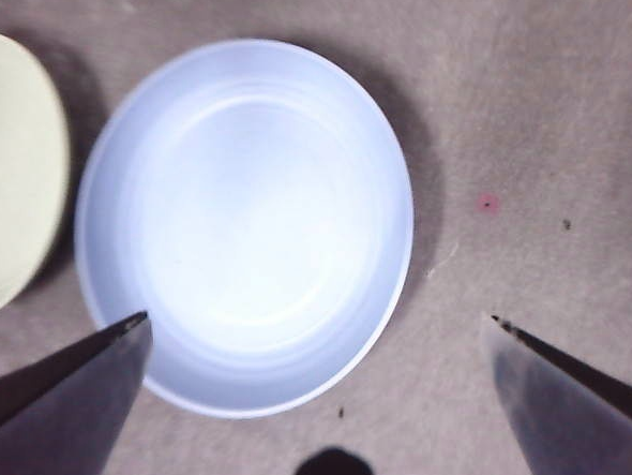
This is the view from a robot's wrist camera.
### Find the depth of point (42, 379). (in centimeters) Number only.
9.0

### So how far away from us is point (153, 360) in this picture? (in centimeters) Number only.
29.6

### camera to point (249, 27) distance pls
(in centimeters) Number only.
29.4

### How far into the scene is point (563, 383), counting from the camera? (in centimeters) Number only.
9.8

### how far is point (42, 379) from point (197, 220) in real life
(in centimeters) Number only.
21.2

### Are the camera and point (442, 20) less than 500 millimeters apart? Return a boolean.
True

